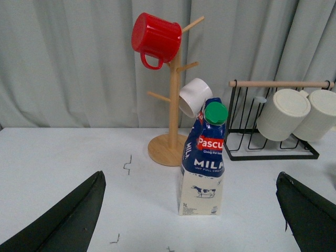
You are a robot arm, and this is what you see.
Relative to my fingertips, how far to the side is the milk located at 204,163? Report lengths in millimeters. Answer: My estimate is 45mm right.
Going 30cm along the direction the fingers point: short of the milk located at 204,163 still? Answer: no
